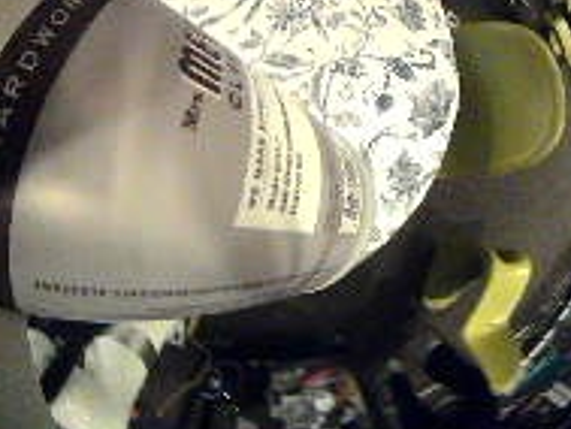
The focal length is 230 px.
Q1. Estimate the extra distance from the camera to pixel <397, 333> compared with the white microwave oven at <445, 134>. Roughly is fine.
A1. not in frame

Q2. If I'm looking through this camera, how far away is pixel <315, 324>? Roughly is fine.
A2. 153 cm

